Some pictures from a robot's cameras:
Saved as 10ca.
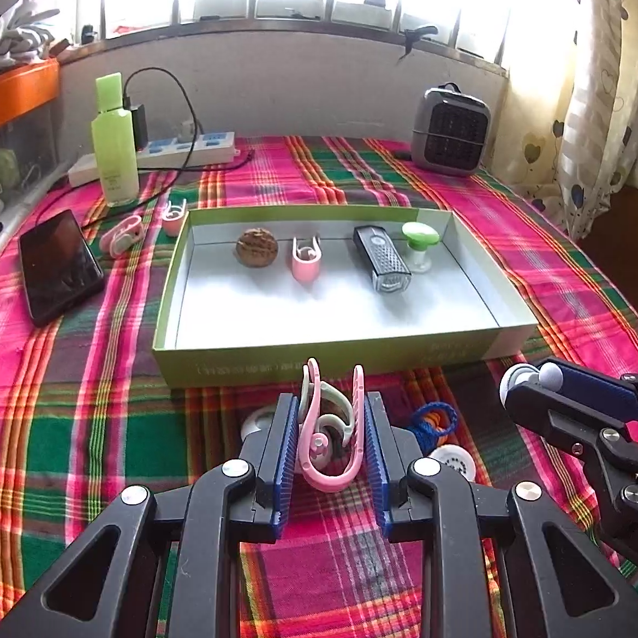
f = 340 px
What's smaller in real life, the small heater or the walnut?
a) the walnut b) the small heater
a) the walnut
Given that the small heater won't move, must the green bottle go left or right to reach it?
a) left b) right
b) right
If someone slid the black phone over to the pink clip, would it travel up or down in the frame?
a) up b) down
b) down
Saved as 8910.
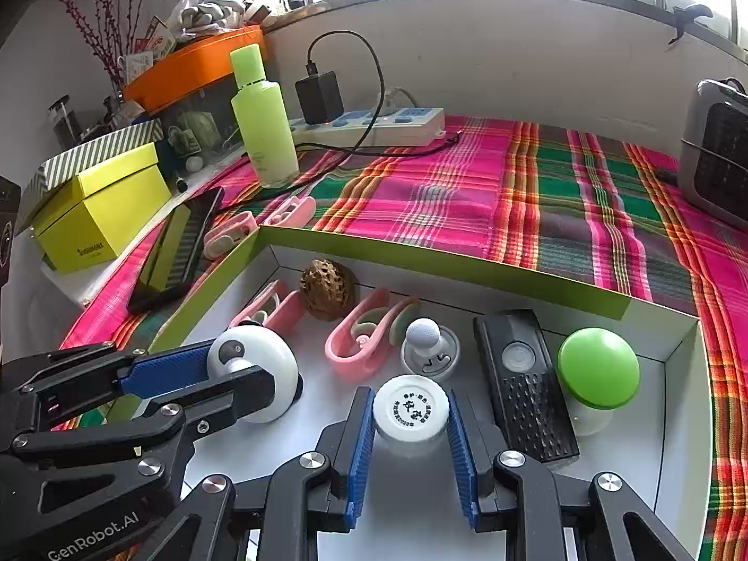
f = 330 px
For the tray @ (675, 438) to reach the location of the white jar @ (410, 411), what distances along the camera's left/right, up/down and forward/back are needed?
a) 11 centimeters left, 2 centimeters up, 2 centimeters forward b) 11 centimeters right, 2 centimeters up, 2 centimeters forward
a) 11 centimeters left, 2 centimeters up, 2 centimeters forward
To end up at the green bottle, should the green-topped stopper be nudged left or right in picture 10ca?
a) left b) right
a) left
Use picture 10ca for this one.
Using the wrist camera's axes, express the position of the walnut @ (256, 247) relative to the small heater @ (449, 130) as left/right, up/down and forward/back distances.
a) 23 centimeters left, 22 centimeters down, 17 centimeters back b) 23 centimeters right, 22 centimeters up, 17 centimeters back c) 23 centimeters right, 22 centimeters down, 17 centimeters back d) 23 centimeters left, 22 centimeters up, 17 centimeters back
a) 23 centimeters left, 22 centimeters down, 17 centimeters back
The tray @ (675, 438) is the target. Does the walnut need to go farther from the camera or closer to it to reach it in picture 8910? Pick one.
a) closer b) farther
a) closer
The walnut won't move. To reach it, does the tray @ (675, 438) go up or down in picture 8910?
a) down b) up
b) up
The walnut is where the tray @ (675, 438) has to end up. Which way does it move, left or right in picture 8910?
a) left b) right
a) left
